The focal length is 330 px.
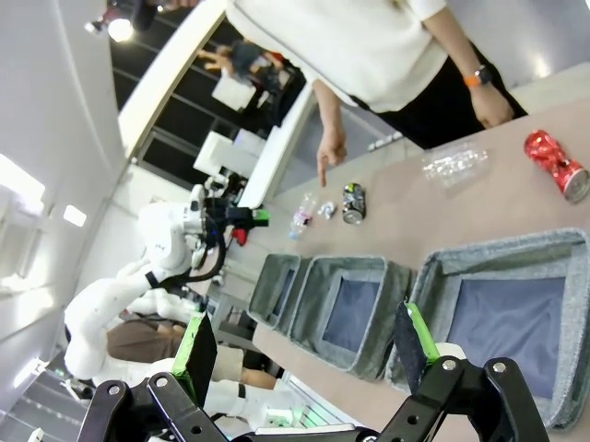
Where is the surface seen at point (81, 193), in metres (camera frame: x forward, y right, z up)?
(4.040, -2.918, 0.475)

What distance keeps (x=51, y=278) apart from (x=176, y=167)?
10.437 feet

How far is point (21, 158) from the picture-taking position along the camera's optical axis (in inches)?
83.27

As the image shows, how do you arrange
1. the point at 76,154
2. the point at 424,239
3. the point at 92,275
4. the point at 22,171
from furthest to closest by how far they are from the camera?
the point at 92,275 → the point at 76,154 → the point at 22,171 → the point at 424,239

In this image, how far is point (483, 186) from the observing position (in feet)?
1.752

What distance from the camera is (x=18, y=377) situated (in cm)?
300.2

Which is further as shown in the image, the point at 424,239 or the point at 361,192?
the point at 361,192

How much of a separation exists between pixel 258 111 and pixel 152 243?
501.7 cm

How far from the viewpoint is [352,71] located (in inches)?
29.08

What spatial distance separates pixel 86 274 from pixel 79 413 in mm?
2781

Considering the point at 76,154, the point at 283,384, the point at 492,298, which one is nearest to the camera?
the point at 492,298

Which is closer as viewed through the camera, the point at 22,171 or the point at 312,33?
the point at 312,33

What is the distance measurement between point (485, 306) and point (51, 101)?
125.98 inches

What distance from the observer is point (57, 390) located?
3325mm

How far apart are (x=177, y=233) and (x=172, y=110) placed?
5.438m

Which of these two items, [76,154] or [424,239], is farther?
[76,154]

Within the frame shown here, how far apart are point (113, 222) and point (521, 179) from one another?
6.347 metres

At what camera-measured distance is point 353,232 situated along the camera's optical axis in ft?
2.896

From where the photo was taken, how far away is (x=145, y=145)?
5.776 m

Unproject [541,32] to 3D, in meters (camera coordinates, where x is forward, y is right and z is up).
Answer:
(1.303, 1.434, 1.125)

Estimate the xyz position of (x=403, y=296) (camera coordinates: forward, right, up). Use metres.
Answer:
(0.575, 0.198, -0.122)

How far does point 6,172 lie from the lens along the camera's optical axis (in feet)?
6.072

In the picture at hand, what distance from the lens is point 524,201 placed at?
44.0 cm
